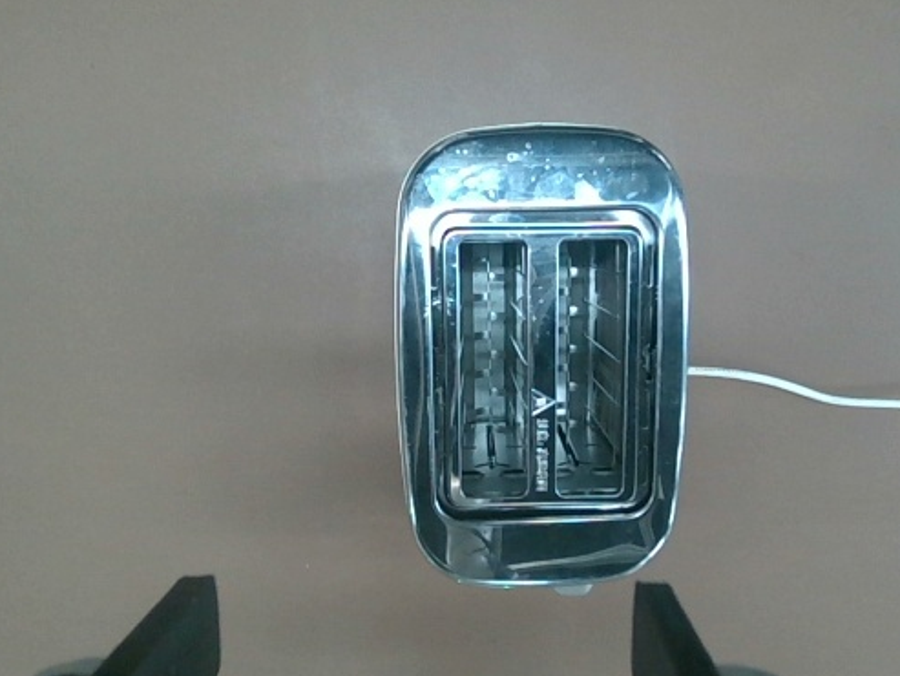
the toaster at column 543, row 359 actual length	25.0 centimeters
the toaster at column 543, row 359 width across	15.7 centimeters
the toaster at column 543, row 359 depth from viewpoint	37.6 centimeters
